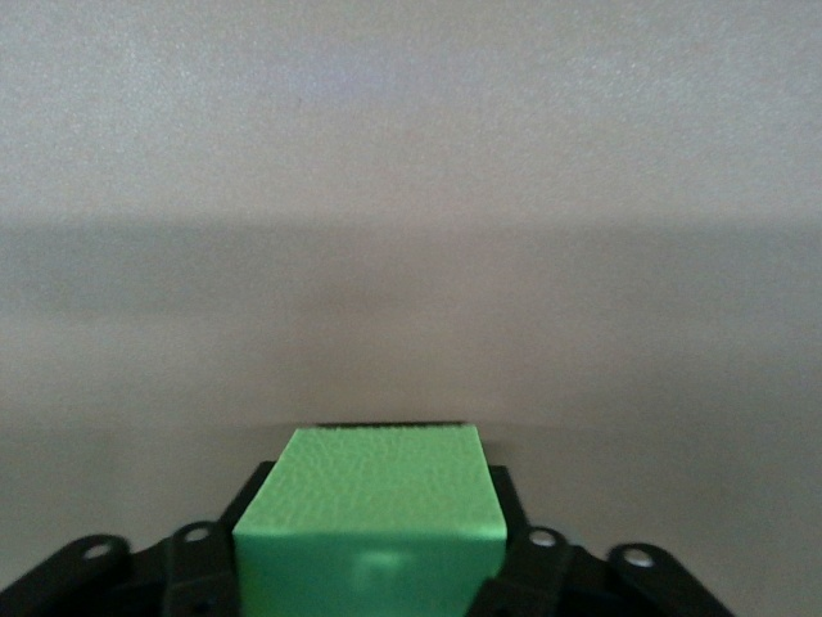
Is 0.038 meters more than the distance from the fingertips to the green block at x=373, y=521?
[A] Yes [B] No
[B] No
